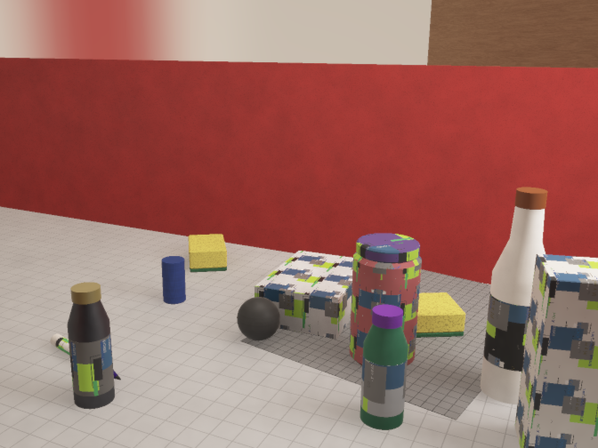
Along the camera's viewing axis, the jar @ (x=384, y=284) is 71.2 cm out.
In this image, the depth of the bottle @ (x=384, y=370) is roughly 61.5 cm.
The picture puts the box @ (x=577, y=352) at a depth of 54.0 cm.
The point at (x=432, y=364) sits 76.5 cm from the camera.
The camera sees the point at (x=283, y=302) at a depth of 84.1 cm.
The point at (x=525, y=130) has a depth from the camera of 116.9 cm.
